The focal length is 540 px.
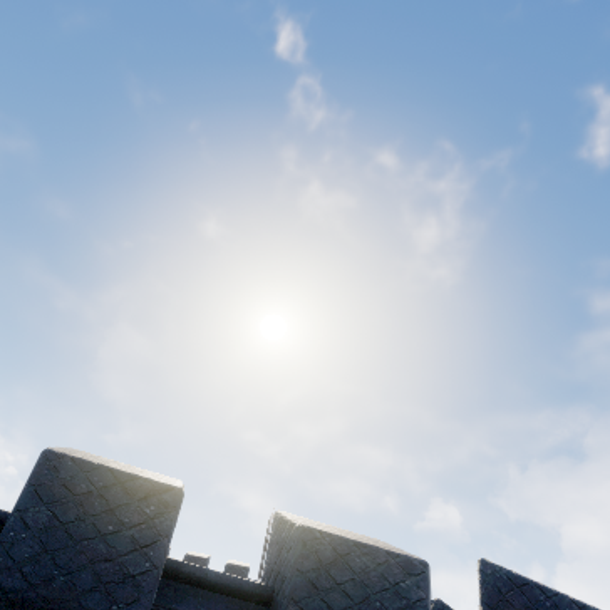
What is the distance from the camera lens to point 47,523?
4.24 m

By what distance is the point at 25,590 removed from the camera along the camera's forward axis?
3895 mm

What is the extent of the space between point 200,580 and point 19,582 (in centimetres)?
164

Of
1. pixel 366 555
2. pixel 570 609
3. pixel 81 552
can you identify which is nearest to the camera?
pixel 81 552

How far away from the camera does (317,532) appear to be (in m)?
5.00

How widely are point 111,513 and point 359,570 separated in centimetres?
235

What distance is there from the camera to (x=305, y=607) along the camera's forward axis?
454 cm

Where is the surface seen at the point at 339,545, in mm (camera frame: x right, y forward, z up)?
(306, 4989, -2314)

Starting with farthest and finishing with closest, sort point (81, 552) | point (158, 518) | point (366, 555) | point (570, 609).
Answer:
point (570, 609) > point (366, 555) > point (158, 518) > point (81, 552)

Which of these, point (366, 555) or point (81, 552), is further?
point (366, 555)

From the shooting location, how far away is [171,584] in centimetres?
478

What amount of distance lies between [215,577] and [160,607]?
60cm

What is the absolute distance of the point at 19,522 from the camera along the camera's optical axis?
13.7ft

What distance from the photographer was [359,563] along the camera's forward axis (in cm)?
494

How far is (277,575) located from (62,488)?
2.24 metres

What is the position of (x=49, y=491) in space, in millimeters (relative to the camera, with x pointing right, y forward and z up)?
(-2250, 4394, -1655)

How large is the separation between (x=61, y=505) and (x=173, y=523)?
0.99 metres

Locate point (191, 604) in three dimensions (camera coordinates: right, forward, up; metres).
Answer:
(-1.05, 4.65, -2.77)

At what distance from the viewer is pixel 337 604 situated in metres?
4.65

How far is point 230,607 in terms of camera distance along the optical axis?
479 cm

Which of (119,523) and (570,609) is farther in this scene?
(570,609)

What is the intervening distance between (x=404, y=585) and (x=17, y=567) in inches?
135

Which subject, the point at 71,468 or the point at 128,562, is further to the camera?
the point at 71,468
